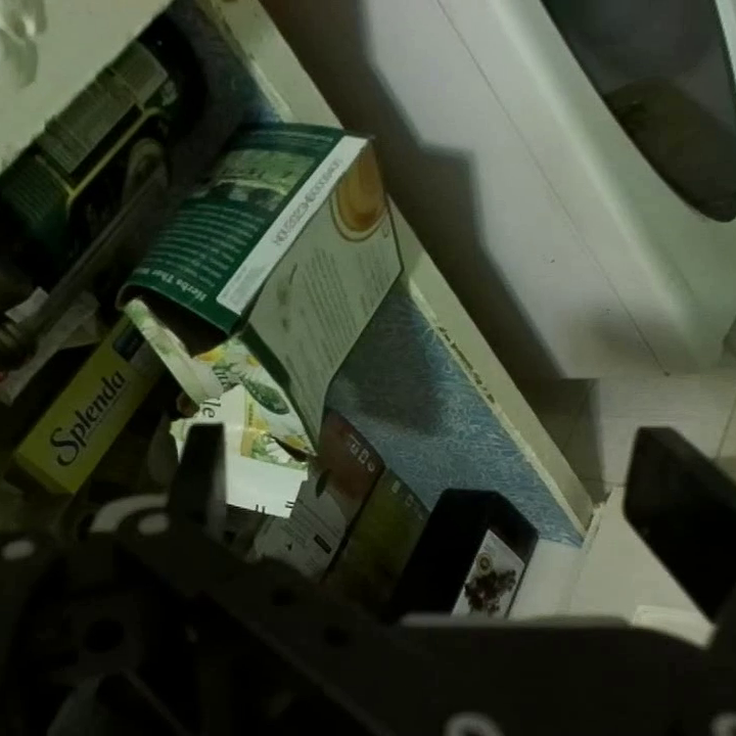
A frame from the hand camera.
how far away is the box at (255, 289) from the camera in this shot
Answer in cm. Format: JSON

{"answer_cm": 26.7}

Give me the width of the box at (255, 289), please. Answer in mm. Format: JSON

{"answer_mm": 96}

